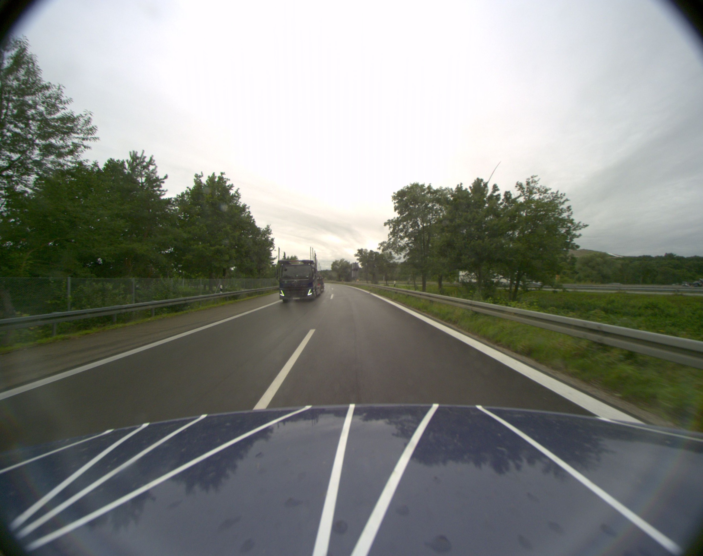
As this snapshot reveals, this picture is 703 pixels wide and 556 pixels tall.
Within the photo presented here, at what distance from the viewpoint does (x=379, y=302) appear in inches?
664

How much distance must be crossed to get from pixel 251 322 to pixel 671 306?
3518cm

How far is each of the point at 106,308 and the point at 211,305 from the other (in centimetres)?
790

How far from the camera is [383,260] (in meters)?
50.7

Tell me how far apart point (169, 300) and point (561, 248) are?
23.7 m

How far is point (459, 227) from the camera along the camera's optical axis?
1486cm

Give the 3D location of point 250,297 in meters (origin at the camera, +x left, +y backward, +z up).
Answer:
(10.13, -24.45, -1.65)

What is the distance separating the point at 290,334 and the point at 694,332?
31.2 meters

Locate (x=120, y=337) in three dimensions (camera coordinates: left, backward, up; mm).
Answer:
(7698, -8171, -1886)

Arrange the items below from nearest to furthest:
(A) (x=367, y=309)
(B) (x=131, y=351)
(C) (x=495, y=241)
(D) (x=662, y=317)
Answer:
(B) (x=131, y=351)
(A) (x=367, y=309)
(C) (x=495, y=241)
(D) (x=662, y=317)

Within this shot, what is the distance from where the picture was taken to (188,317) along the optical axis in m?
12.2

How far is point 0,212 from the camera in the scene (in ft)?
32.1

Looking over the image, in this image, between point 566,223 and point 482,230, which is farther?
point 566,223

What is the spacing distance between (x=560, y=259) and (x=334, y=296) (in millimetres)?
18284

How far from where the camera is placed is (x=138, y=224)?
15.5 meters

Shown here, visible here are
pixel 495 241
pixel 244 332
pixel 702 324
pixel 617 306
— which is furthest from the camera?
pixel 617 306

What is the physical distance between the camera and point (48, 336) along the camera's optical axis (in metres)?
7.88

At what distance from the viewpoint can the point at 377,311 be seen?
1222cm

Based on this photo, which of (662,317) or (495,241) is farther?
(662,317)

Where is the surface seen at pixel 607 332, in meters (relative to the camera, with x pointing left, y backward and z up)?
(-23.11, -22.41, -4.67)

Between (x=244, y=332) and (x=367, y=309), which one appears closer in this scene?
(x=244, y=332)

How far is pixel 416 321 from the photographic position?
938 centimetres

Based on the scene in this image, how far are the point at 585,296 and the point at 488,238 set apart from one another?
24.1m
